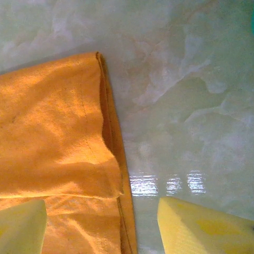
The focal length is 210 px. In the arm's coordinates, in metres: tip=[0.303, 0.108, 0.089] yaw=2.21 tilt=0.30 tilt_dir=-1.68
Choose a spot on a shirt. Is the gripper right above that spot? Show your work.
Shirt: at (17, 133)
Where the gripper would land: (122, 152)
Gap right in the picture ≈ -0.089 m
Gap up in the picture ≈ 0.014 m
Picture right, in the arm's axes = (cos(yaw), sin(yaw)) = (cos(2.21), sin(2.21)) = (-0.597, 0.803)
Picture up, in the arm's axes = (-sin(yaw), cos(yaw)) = (-0.803, -0.597)
Move = gap right × picture right + gap up × picture up = -0.089 × (-0.597, 0.803) + 0.014 × (-0.803, -0.597) = (0.042, -0.080) m
New position = tip + move = (0.303, 0.108) + (0.042, -0.080) = (0.345, 0.028) m
Length of the move = √(0.042² + (-0.080)²) = 0.090 m
Lined up (within 0.02 m)? 0.090 ≥ 0.02, so no
